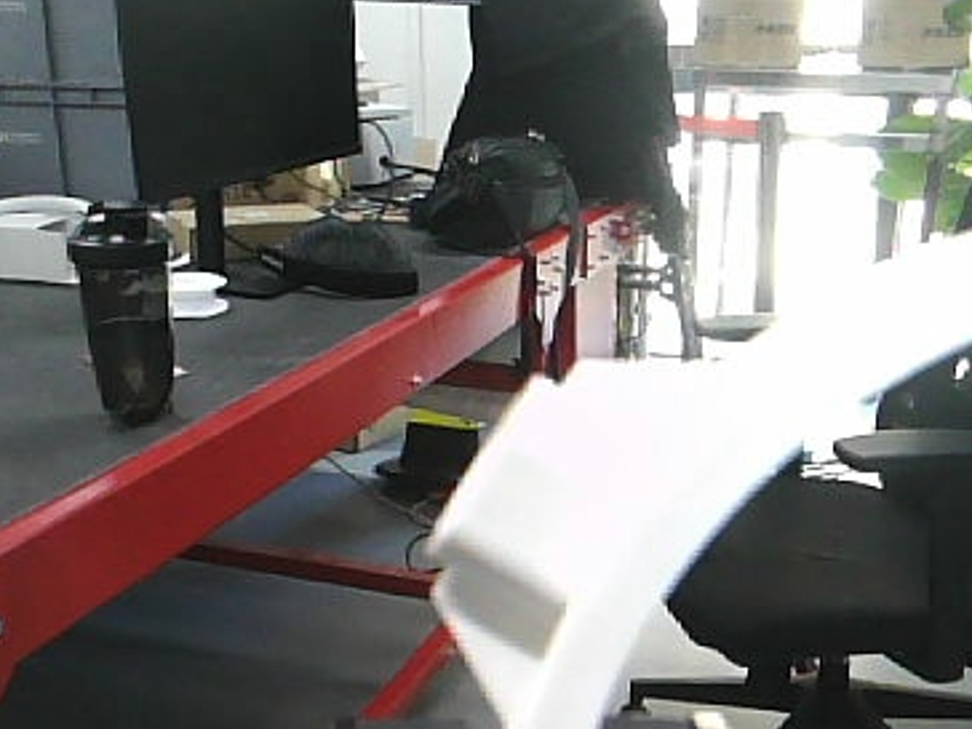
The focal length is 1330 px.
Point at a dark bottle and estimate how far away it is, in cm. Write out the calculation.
Position in the image: (116, 247)
Edge pixels: (115, 203), (127, 424)
Apparent span = sqrt((127 - 115)^2 + (424 - 203)^2) = 221 px
Real span ≈ 20.2 cm
Depth = focal length * real span / apparent span = 1330 * 20.2 / 221 = 121.6 cm
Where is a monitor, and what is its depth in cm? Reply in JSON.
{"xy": [236, 20], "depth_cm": 162.9}
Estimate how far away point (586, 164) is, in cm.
242.6
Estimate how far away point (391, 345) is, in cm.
159.4
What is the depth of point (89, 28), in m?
2.132
